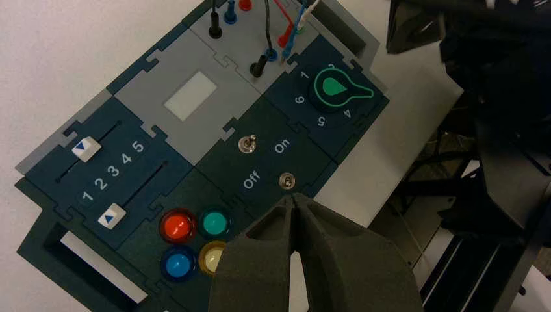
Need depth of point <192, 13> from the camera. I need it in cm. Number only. 28.5
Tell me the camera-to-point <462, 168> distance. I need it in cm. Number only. 141.1
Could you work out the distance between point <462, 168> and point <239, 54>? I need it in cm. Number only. 150.1
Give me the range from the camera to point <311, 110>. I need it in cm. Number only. 29.9
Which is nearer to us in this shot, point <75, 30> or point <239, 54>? point <239, 54>
